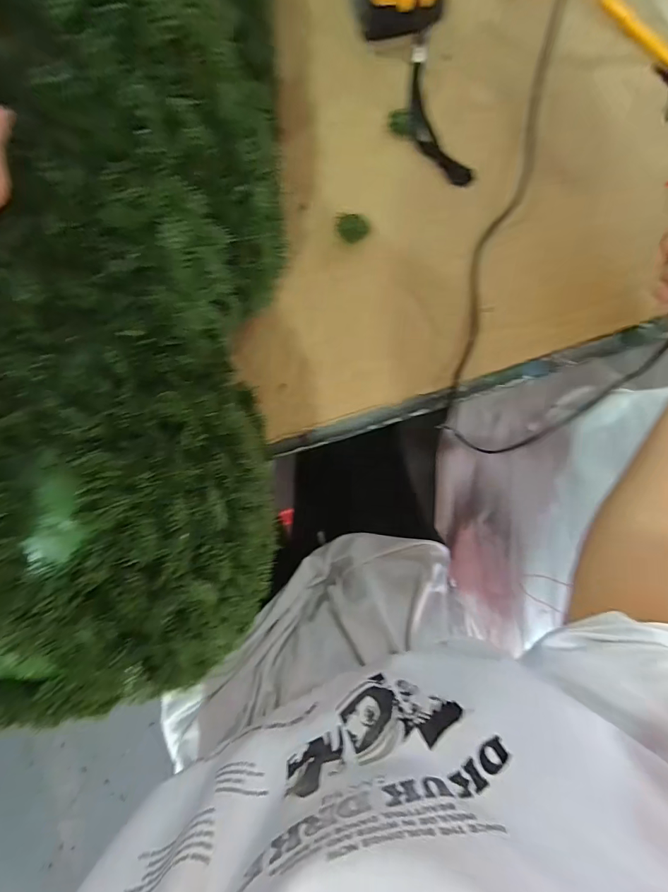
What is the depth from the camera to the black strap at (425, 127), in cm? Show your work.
Opposite edges: (414, 41), (466, 187)
Real size parallel to the image plane ≈ 13.2 cm
Apparent size = sqrt((466 - 414)^2 + (187 - 41)^2) = 155 px
Focal length ≈ 410 px
Depth = focal length * real size / apparent size = 410 * 13.2 / 155 = 34.9 cm
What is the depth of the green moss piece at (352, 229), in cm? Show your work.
Opposite edges: (334, 228), (371, 228)
Real size parallel to the image plane ≈ 3.1 cm
Apparent size = 371 - 334 = 37 px
Depth = focal length * real size / apparent size = 410 * 3.1 / 37 = 34.4 cm
